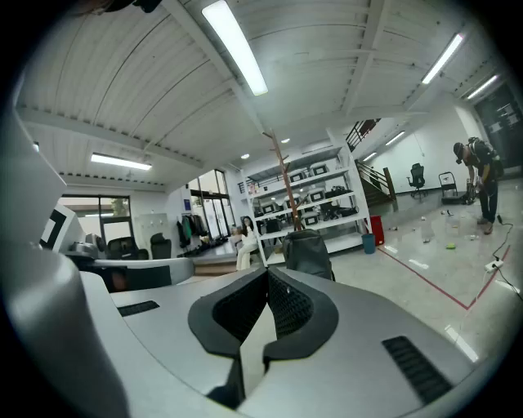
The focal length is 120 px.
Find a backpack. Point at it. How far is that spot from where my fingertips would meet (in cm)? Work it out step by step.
Where the fingertips would meet: at (259, 267), depth ≈ 10.7 cm
Backpack: at (306, 253), depth ≈ 74.1 cm
Forward = object depth − fingertip depth = 74.1 − 10.7 = 63.4 cm
Right of the fingertips ≈ 26.1 cm
Down from the fingertips ≈ 23.0 cm
Total distance = √(forward² + right² + down²) = √(63.4² + 26.1² + 23.0²) = 72.3 cm
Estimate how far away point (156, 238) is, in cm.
150.2
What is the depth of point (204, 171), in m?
3.166
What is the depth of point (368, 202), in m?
4.138
